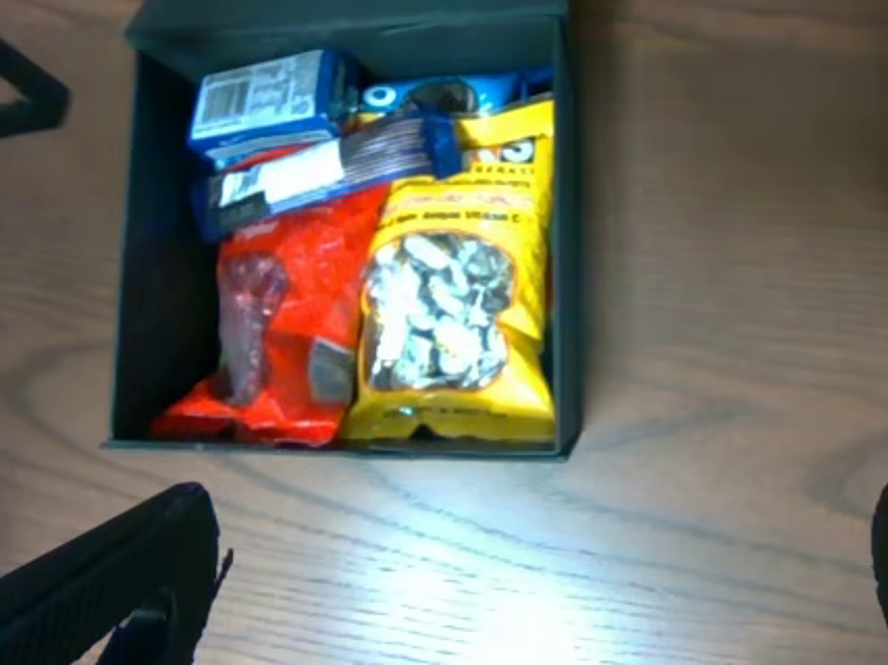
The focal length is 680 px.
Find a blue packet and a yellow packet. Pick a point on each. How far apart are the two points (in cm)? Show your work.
Blue packet: pixel (279, 102), depth ≈ 29.8 cm
Yellow packet: pixel (450, 381), depth ≈ 30.1 cm
Gap across the image ≈ 14.5 cm
Depth gap = 30.1 − 29.8 = 0.3 cm
Distance = √(gap across the image² + depth gap²) = √(14.5² + 0.3²) = 14.5 cm
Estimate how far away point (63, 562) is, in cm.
7.1
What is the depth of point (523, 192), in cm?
29.8
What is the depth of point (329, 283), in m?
0.298
